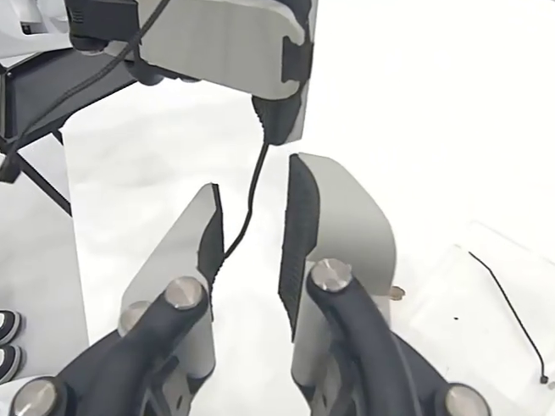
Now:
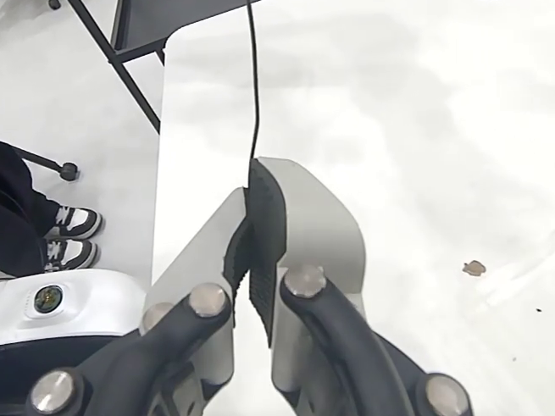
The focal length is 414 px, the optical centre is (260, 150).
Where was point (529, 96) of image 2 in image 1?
[408, 125]
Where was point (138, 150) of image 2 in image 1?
[49, 235]
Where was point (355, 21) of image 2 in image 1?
hidden
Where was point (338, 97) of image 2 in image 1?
[245, 156]
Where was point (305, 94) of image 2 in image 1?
[213, 158]
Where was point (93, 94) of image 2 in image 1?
out of view
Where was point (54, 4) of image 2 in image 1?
out of view
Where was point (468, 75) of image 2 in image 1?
[355, 115]
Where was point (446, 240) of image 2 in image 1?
hidden
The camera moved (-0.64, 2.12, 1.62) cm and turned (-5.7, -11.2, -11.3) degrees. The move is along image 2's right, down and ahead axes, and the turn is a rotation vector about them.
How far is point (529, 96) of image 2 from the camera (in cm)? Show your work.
In image 1: (408, 125)
Lens distortion: too large to triangulate
Estimated depth ≈ 34.4 cm
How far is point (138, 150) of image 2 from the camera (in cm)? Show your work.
In image 1: (49, 235)
Lens distortion: small
Without the rotation = (49, 235) rotated by (5.7, 11.2, 11.3) degrees = (137, 157)
Shift in y = 157 − 150 = 7 px, too small to triangulate
Estimated depth ≈ 123.3 cm
